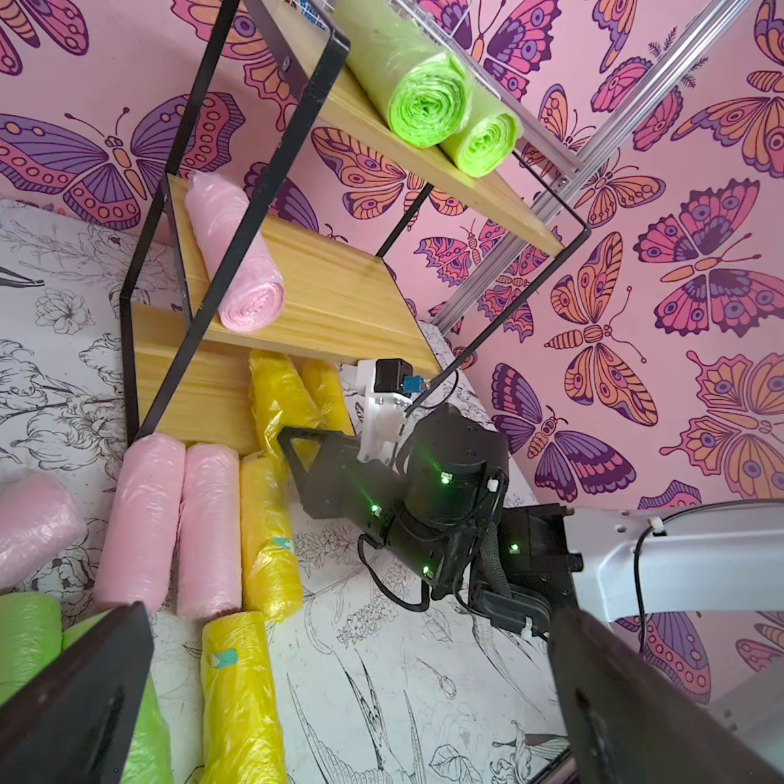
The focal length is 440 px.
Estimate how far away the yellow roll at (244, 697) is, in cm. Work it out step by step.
Physical span ~ 5.0 cm
Edge pixels: (204, 698), (275, 697)
Apparent span = sqrt((275 - 204)**2 + (698 - 697)**2) = 71 px
Distance from the camera = focal length * physical span / apparent span = 440 * 5.0 / 71 = 31.0 cm
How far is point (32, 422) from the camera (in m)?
0.39
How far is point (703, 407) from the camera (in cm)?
68.1
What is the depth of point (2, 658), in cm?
25.5
